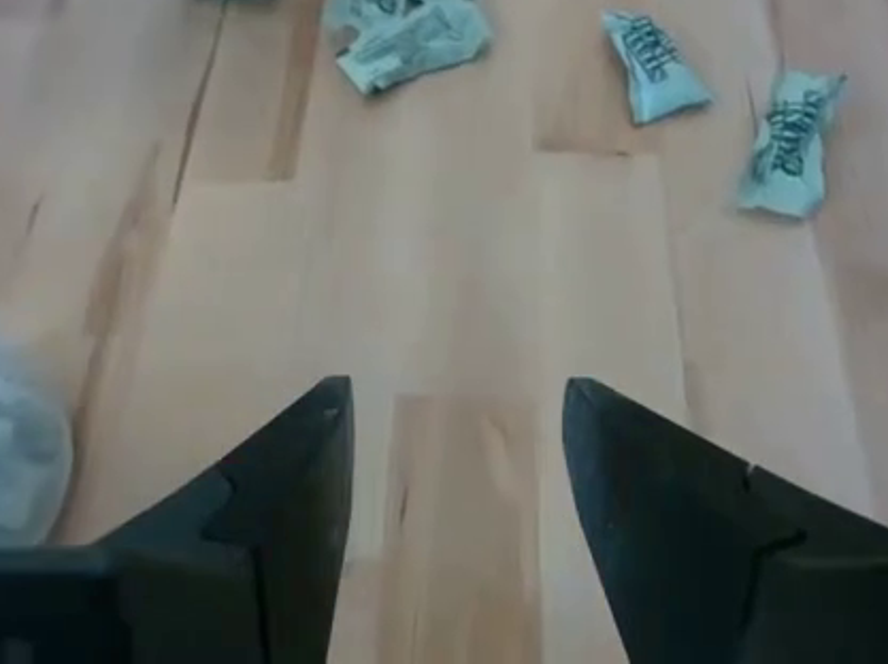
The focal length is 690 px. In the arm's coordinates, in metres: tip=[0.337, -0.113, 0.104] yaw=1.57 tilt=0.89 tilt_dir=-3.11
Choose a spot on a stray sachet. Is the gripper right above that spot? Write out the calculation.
Stray sachet: at (782, 188)
Going straight down, the gripper lands at: (449, 533)
Gap right in the image ≈ 0.114 m
Gap up in the image ≈ 0.105 m
Image right, in the arm's axes = (cos(yaw), sin(yaw)) = (cos(1.57), sin(1.57)) = (0.001, 1.000)
Image up, in the arm's axes = (-sin(yaw), cos(yaw)) = (-1.000, 0.001)
Move = gap right × image right + gap up × image up = 0.114 × (0.001, 1.000) + 0.105 × (-1.000, 0.001) = (-0.105, 0.114) m
Target = tip + move = (0.337, -0.113) + (-0.105, 0.114) = (0.232, 0.001) m
Distance to move = √((-0.105)² + 0.114²) = 0.155 m
Lined up (within 0.02 m)? 0.155 ≥ 0.02, so no
